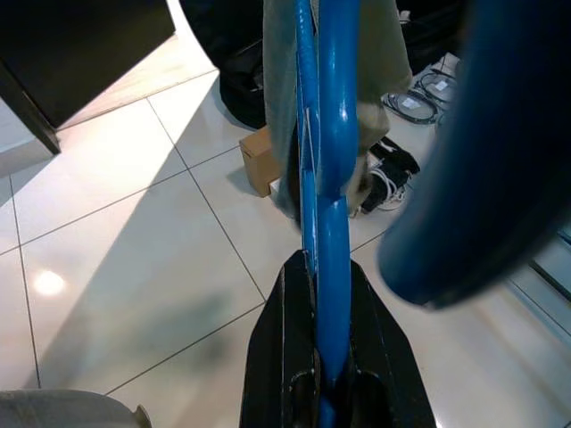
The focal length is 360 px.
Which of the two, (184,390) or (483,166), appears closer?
(483,166)

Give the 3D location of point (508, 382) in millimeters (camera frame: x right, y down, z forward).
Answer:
(476, 366, 769)

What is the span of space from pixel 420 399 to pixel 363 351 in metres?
0.01

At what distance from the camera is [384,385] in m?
0.06

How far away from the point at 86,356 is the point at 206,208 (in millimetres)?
460

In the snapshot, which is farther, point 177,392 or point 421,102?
point 421,102

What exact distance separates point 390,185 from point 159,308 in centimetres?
66.3

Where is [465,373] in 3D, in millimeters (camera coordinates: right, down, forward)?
(388, 350, 779)

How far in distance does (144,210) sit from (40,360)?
0.44 meters

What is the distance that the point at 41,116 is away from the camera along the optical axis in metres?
1.14

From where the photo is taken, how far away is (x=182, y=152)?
115.8 cm

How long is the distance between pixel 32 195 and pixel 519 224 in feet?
4.31

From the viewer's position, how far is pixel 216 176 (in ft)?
3.58

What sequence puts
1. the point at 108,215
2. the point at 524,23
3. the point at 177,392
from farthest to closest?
the point at 108,215
the point at 177,392
the point at 524,23

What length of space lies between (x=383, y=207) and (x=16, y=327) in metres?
0.96

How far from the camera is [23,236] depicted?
102.0 centimetres

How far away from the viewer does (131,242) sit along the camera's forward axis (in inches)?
39.25

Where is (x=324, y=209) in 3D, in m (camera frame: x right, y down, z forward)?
(0.007, 0.000, 0.069)

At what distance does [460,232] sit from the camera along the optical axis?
0.09 m

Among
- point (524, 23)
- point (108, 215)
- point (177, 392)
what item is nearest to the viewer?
point (524, 23)

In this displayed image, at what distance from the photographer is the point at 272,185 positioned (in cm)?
101.1

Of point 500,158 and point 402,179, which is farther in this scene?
point 402,179

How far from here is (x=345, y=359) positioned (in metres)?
0.07
